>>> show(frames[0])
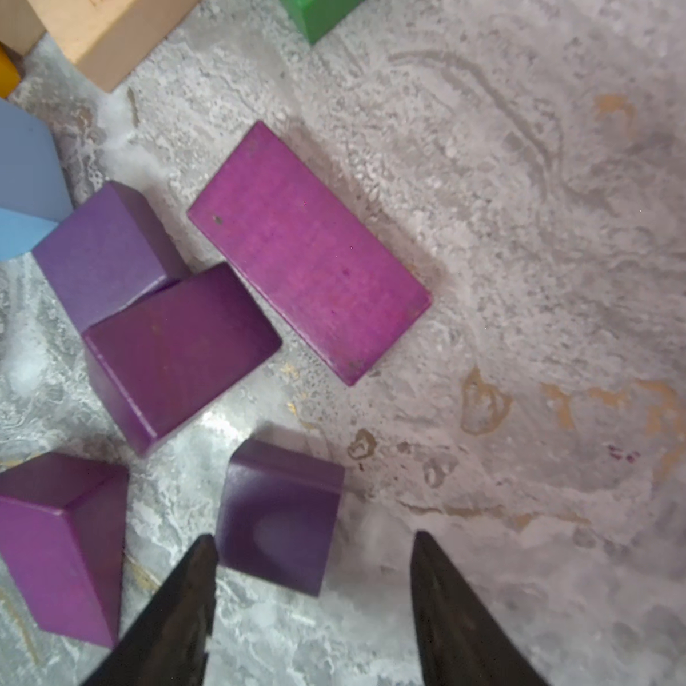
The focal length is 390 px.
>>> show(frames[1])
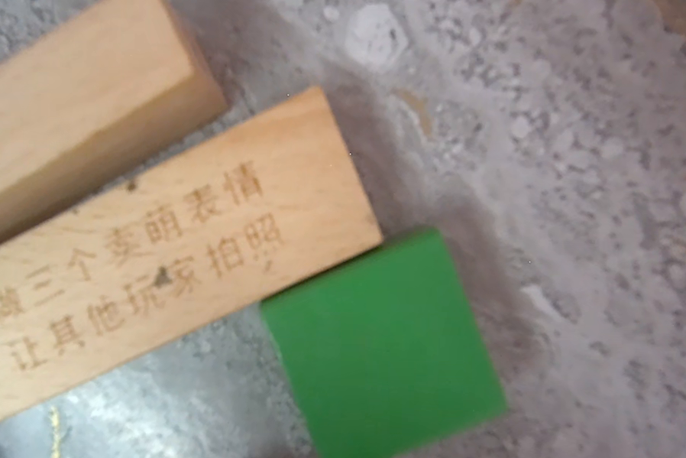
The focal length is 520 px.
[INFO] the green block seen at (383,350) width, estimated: 3.0 centimetres
